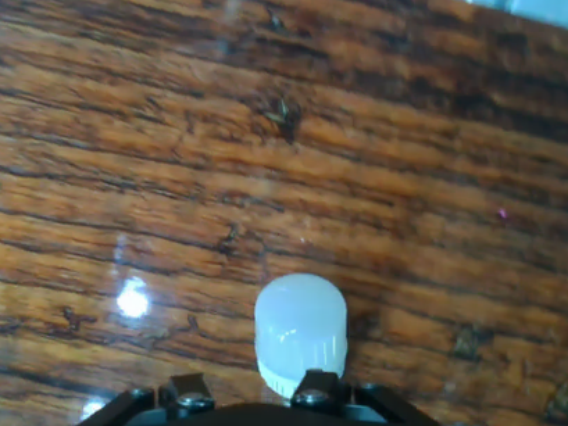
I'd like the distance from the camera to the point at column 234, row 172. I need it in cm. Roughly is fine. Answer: around 34 cm
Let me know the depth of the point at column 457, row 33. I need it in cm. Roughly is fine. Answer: around 31 cm
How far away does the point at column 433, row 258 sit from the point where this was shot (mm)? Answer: around 358 mm
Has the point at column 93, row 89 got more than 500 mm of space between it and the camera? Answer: nope
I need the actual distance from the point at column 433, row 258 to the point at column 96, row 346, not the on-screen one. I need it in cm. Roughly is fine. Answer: around 20 cm
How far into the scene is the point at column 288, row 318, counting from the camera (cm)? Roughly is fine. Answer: around 31 cm
